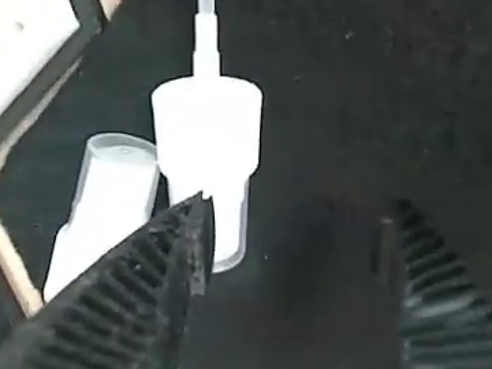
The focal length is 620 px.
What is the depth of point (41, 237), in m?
0.159
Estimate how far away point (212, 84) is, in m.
0.134
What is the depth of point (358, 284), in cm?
16.2
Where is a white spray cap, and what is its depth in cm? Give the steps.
Position in the image: (207, 118)
Edges: (164, 174), (252, 174)
Size in the image = 252 - 164 = 88 px
True size: about 2.0 cm
Depth = focal length * true size / size in the image = 620 * 2.0 / 88 = 14.1 cm
